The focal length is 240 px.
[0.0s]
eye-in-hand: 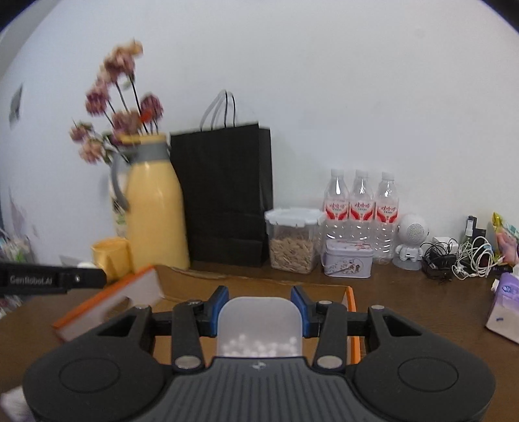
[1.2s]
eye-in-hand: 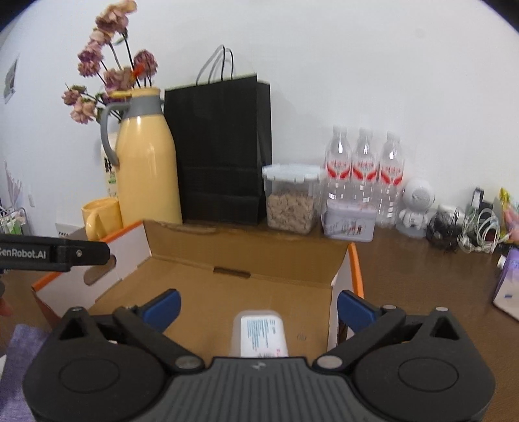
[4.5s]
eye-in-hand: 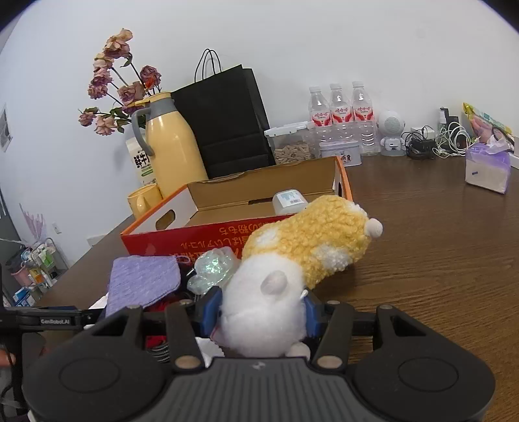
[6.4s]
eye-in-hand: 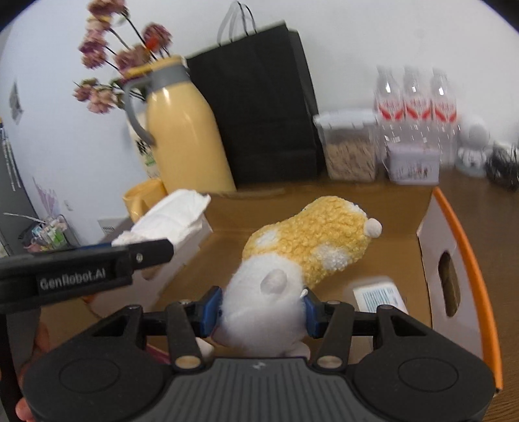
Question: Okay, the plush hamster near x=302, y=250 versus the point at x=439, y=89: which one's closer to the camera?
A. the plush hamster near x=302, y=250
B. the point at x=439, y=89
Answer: A.

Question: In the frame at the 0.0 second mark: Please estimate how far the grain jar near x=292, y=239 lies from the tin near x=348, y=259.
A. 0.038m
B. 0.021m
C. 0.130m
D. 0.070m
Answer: C.

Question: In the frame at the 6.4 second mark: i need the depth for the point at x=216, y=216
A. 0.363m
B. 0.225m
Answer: A.

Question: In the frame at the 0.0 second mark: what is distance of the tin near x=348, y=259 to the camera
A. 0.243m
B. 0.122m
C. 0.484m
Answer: C.

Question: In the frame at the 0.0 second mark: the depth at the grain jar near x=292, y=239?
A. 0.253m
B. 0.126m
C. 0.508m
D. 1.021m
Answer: C.

